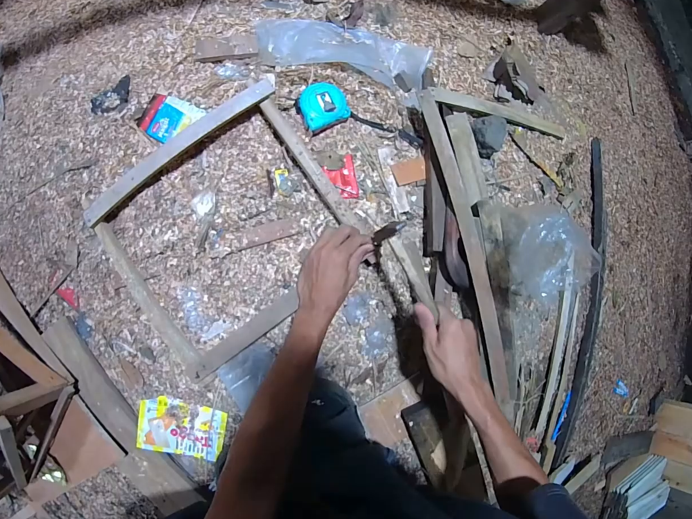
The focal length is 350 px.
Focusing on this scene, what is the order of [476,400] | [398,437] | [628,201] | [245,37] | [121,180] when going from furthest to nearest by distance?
[628,201] > [398,437] > [245,37] > [121,180] > [476,400]

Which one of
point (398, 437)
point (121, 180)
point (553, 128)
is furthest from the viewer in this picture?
point (553, 128)

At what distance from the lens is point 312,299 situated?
1.494ft

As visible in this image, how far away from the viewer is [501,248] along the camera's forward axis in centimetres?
51.6

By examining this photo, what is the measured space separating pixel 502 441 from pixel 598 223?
59.4cm

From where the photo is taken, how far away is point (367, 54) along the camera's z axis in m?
0.55

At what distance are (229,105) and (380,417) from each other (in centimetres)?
55.6

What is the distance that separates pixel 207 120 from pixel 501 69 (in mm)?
566

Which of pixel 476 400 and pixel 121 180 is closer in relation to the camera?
pixel 476 400

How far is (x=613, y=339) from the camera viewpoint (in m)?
0.71

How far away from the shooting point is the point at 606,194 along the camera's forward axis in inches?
27.59

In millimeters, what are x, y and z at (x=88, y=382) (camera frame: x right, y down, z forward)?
(-413, 197, 423)

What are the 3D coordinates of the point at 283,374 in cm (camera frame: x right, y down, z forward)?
(-6.7, 12.5, 36.3)

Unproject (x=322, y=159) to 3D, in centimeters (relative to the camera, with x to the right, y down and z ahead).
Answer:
(-3.7, -15.7, 53.9)

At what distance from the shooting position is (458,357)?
0.40 meters

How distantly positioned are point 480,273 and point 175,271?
46.5cm

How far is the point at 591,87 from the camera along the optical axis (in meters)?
0.67

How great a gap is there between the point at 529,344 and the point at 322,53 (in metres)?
0.67

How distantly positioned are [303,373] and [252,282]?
194 millimetres

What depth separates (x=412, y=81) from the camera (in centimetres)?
57.6

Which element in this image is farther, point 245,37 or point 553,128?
point 553,128

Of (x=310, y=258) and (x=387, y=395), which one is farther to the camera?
(x=387, y=395)

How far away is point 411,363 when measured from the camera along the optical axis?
0.56m
